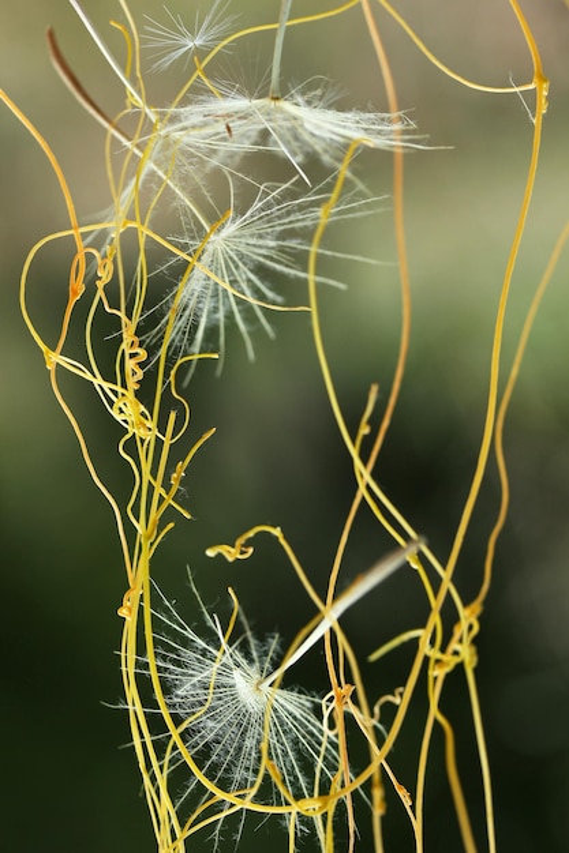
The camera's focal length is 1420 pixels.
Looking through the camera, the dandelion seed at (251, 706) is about 3 in away.
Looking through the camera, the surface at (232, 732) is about 3 in away.
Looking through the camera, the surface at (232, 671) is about 3 in away.
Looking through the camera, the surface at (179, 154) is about 3 in away.
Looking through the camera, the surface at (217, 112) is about 3 in away.
